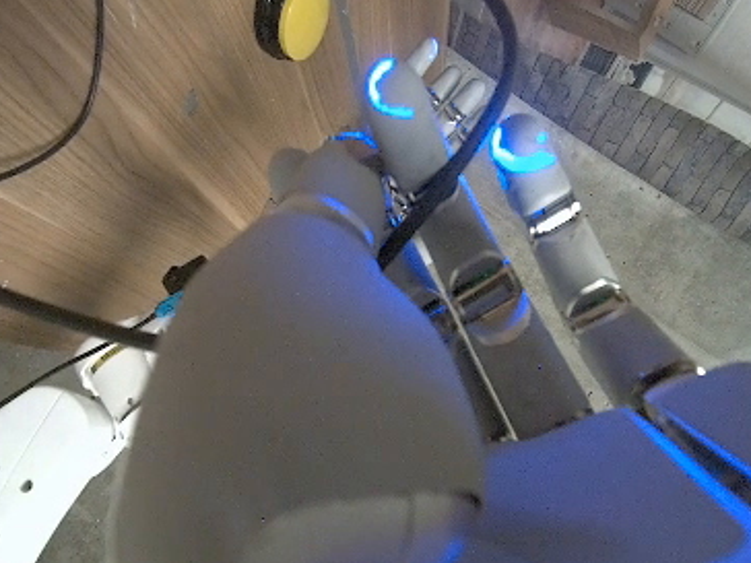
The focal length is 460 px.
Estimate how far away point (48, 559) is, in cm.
85.2
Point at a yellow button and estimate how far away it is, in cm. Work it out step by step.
Pixel: (298, 9)
Opposite edges: (254, 7), (329, 7)
Apparent size = 329 - 254 = 75 px
True size: about 7.7 cm
Depth = focal length * true size / apparent size = 460 * 7.7 / 75 = 47.2 cm
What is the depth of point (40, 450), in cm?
31.8
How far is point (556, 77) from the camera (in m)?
0.77
